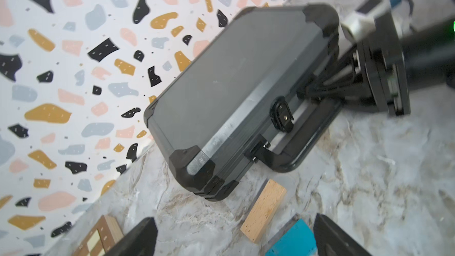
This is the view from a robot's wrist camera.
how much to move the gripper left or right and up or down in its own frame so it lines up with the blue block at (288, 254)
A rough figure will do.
The alignment correction needed for the blue block at (288, 254) in gripper coordinates is 6 cm to the right and 12 cm down.
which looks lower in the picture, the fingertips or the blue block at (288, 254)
In the picture, the blue block at (288, 254) appears lower than the fingertips.
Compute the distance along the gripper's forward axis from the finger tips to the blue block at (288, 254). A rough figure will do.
That'd be 5 cm.
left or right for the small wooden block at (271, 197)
Easy: right.
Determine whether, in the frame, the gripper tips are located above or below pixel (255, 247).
The gripper tips appear above pixel (255, 247) in the frame.
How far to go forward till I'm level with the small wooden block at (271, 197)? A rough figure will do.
It's 10 cm.
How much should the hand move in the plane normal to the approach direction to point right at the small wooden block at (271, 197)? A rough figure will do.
Move the gripper 5 cm to the right and 9 cm down.
